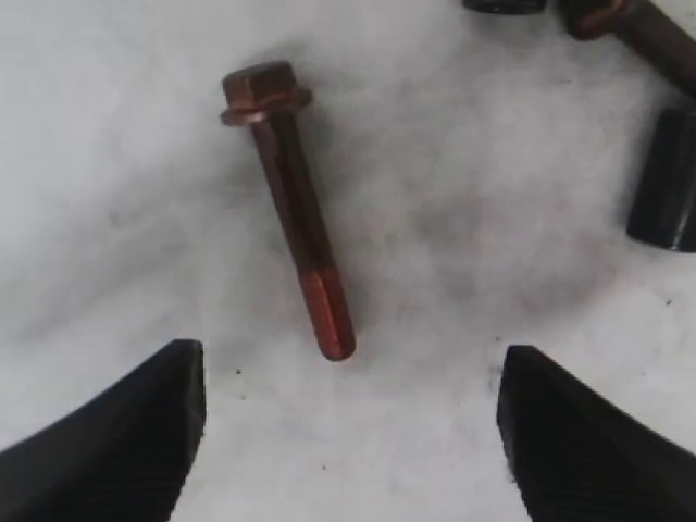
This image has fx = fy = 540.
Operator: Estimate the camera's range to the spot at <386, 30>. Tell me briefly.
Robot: Depth: 13 cm.
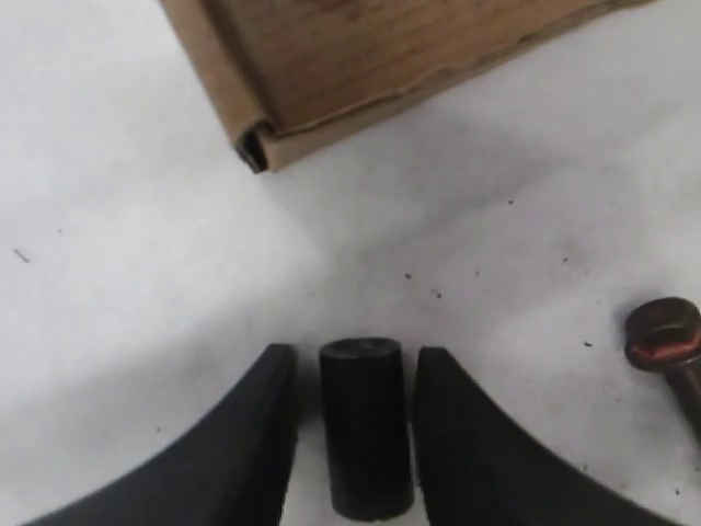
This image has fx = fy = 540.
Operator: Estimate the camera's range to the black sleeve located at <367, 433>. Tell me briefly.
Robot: Depth: 11 cm.
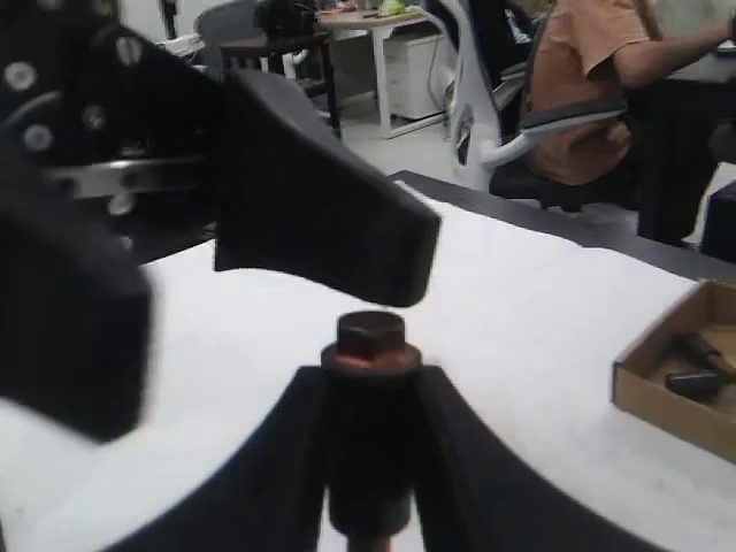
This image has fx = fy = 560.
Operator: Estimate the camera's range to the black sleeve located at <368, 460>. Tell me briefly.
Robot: Depth: 11 cm.
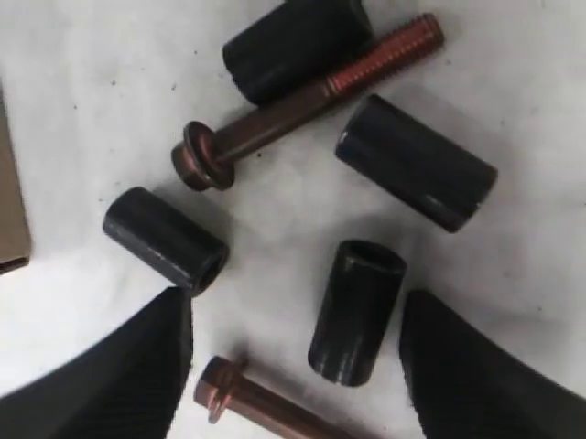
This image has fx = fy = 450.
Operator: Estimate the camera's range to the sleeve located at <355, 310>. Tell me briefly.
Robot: Depth: 11 cm.
